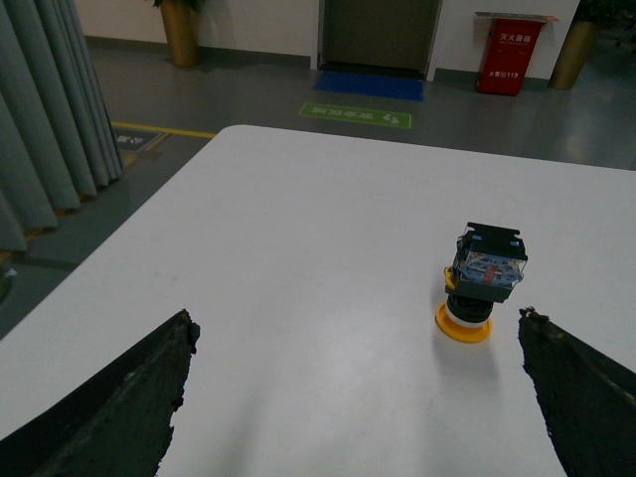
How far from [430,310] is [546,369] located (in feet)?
0.766

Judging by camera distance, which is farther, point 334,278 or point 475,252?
point 334,278

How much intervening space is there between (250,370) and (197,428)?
0.163ft

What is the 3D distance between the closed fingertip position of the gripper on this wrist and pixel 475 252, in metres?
0.164

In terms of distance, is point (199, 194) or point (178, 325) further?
point (199, 194)

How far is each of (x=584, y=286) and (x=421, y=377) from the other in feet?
0.638

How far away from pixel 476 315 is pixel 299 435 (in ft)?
0.460

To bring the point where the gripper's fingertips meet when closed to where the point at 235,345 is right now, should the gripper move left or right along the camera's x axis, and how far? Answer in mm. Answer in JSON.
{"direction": "left", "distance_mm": 68}

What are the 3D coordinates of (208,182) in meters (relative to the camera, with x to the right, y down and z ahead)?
(-0.135, -0.076, 0.487)

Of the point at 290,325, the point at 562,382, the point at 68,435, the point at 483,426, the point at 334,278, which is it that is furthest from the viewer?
the point at 334,278

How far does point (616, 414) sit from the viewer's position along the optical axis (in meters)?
0.072

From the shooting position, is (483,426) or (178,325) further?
(483,426)

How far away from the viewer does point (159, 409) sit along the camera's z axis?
82 millimetres

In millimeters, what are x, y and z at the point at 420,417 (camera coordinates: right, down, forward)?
(63, 106, 242)

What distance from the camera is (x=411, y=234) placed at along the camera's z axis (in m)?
0.409

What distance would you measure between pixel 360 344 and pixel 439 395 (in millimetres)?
63

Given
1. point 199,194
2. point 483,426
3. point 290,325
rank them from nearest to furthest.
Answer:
1. point 483,426
2. point 290,325
3. point 199,194

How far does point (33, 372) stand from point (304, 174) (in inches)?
13.84

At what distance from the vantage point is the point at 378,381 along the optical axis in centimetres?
26.3

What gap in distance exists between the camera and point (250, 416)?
9.42 inches

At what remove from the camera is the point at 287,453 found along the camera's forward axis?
22.2 centimetres

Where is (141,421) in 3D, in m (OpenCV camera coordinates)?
(-0.034, 0.034, 0.075)

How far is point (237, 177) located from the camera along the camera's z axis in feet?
1.639

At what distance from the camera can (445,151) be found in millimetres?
588

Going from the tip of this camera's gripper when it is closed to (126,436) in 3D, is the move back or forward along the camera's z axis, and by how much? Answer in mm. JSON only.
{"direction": "back", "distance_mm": 31}

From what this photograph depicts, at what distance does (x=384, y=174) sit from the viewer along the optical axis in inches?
20.43

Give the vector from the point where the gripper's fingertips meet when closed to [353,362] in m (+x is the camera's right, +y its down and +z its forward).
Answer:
(0.016, 0.060, 0.174)
